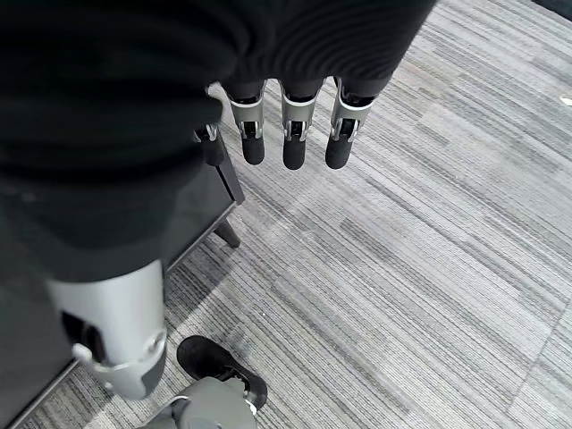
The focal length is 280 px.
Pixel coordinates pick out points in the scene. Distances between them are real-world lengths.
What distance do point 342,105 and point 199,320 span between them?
0.541m

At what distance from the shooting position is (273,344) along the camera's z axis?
548 millimetres

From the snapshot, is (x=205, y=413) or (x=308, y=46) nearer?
(x=308, y=46)

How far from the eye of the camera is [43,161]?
2.09 inches

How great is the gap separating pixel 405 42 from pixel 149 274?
9.1cm

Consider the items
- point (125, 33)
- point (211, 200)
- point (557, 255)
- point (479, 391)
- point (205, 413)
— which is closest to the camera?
point (125, 33)

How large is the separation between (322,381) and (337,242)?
27.0cm

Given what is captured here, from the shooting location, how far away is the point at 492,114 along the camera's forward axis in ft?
2.287

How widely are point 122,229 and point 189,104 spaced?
3.4 centimetres

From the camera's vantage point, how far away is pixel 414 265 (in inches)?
22.98

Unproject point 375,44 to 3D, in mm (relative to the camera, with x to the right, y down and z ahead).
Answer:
(23, -42, 65)

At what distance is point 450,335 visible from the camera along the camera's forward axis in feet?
1.766

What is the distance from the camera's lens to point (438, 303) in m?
0.557

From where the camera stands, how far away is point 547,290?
1.824 ft

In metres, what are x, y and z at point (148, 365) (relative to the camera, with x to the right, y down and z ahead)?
(-0.047, 0.051, 0.106)

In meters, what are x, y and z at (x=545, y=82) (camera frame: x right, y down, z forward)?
(0.704, -0.378, 0.722)

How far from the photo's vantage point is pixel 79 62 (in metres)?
0.046

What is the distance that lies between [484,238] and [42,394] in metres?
0.779

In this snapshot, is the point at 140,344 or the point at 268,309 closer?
the point at 140,344

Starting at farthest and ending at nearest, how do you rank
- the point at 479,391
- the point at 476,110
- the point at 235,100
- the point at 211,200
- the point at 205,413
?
the point at 476,110 → the point at 479,391 → the point at 211,200 → the point at 205,413 → the point at 235,100

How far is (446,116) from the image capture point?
27.65 inches

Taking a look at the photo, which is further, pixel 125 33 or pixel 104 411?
pixel 104 411

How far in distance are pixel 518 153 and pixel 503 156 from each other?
0.039 meters
